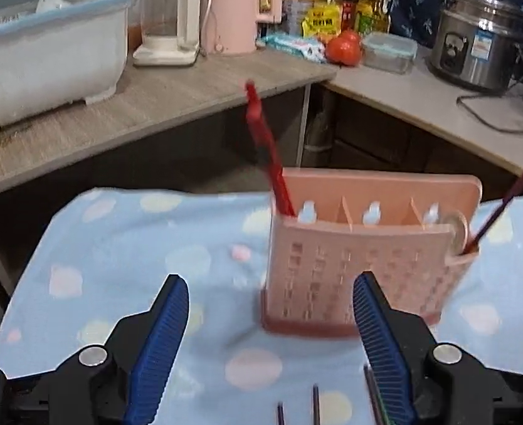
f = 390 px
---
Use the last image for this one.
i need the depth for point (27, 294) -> About 36.2 cm
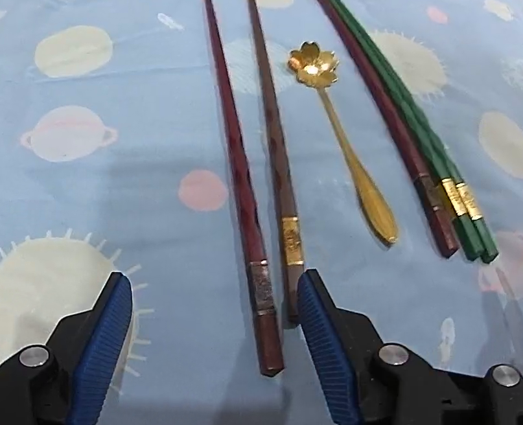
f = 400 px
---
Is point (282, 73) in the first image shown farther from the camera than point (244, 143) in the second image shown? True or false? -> True
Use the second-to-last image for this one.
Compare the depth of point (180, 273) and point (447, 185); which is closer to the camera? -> Point (447, 185)
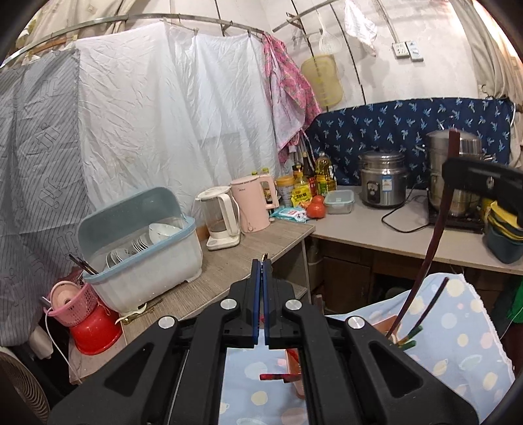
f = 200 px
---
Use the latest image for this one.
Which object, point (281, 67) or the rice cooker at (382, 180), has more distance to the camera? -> Point (281, 67)
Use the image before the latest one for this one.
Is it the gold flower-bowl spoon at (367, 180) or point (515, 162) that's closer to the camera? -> The gold flower-bowl spoon at (367, 180)
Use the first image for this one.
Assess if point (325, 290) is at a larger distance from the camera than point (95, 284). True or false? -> False
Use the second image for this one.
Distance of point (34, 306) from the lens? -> About 12.2 cm
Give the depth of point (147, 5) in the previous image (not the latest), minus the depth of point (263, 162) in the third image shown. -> -91.2 cm
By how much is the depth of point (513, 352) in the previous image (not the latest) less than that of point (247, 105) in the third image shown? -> 87.7 cm
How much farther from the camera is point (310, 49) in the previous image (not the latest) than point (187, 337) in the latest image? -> 13.9 cm
